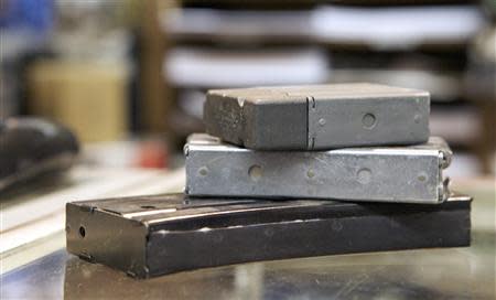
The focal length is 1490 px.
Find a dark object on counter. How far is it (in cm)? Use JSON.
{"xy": [251, 231], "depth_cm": 67.1}
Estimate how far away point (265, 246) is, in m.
0.68
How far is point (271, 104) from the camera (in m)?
0.67
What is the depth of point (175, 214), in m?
0.66
